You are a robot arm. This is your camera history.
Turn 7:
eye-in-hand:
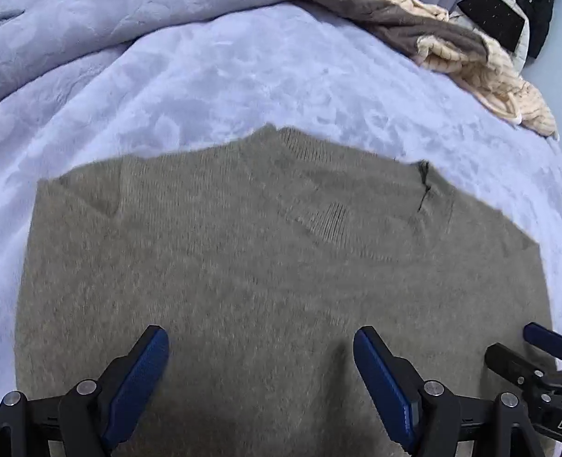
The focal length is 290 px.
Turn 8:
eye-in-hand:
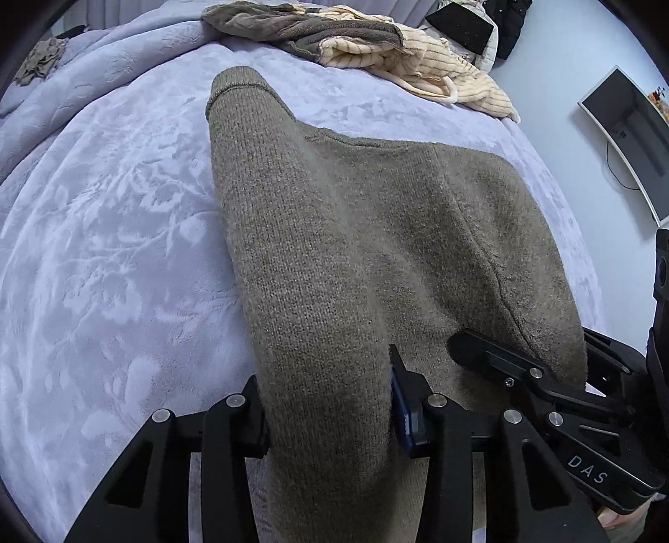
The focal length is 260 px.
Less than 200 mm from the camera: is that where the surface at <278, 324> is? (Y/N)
Y
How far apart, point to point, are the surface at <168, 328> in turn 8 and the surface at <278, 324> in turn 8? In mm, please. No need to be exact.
109
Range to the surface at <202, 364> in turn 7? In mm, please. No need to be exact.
113
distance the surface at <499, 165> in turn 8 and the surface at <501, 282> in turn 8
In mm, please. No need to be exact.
89
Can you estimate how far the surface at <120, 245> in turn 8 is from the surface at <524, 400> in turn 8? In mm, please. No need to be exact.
259
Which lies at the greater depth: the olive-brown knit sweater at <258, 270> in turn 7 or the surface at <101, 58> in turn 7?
surface at <101, 58> in turn 7
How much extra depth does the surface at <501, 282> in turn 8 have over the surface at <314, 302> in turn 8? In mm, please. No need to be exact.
36
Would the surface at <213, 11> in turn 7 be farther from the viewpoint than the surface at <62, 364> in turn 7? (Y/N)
Y
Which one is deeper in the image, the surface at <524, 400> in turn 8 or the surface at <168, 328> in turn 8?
surface at <168, 328> in turn 8
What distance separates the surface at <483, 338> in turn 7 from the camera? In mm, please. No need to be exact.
164
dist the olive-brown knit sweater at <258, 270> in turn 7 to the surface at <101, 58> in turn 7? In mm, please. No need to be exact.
270
